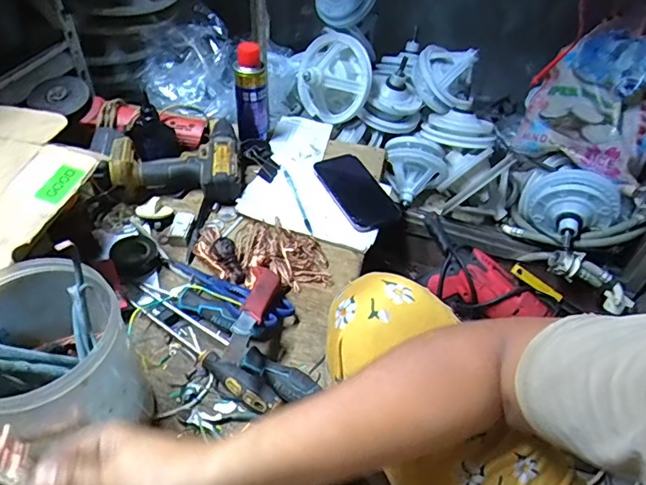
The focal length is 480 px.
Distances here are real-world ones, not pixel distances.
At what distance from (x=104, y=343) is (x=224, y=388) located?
191 millimetres

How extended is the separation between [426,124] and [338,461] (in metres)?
0.786

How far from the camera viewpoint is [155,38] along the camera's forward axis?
1013 mm

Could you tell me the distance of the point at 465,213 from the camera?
95.7 cm

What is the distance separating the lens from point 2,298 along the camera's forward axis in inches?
17.42

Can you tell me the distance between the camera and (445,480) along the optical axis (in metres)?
0.416

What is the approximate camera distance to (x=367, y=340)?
1.376 ft

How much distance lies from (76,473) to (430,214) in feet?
2.518

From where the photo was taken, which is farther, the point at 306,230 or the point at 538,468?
the point at 306,230

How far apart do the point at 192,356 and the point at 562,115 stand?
30.02 inches

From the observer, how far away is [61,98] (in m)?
0.781

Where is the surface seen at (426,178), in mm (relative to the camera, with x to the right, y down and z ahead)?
(204, -127, 955)

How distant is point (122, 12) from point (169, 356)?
2.509 feet

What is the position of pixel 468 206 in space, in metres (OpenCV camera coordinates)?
(0.283, -0.069, 0.939)

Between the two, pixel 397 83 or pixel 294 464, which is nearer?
pixel 294 464

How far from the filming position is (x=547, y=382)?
30.0 centimetres

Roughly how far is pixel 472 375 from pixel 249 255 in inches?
15.52

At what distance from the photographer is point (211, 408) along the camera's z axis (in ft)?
1.732

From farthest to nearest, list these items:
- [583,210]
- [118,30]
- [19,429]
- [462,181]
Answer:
[118,30]
[462,181]
[583,210]
[19,429]

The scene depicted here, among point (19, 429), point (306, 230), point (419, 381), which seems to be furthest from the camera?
point (306, 230)

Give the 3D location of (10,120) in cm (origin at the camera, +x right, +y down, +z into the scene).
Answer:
(-37.8, -14.7, 58.5)

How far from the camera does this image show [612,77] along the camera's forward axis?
809 millimetres

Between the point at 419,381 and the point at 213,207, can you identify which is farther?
the point at 213,207
